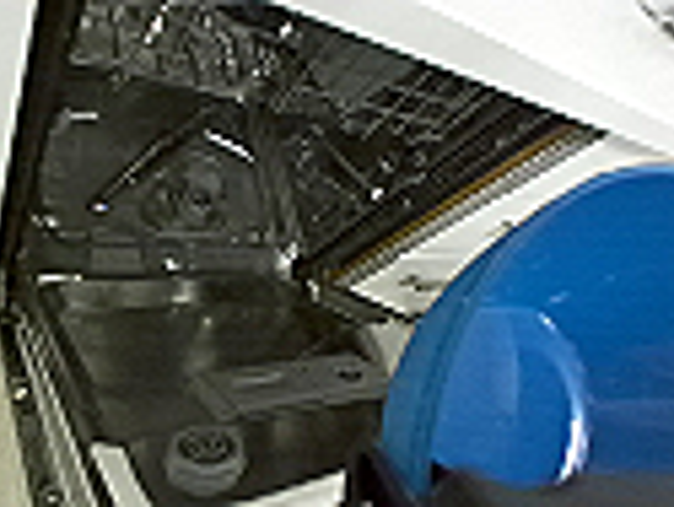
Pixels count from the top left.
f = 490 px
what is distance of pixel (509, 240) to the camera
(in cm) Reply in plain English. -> Pixel (509, 240) appears at a camera distance of 15.8 centimeters.
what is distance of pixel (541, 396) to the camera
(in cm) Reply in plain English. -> Pixel (541, 396) appears at a camera distance of 22.5 centimeters.
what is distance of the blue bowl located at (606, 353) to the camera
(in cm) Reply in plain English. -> The blue bowl located at (606, 353) appears at a camera distance of 23.0 centimeters.
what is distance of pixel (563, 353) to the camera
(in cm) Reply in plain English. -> Pixel (563, 353) appears at a camera distance of 23.0 centimeters.
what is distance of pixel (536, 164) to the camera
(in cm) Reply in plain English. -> Pixel (536, 164) appears at a camera distance of 69.2 centimeters.
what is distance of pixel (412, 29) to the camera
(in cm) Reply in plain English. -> Pixel (412, 29) appears at a camera distance of 34.1 centimeters.
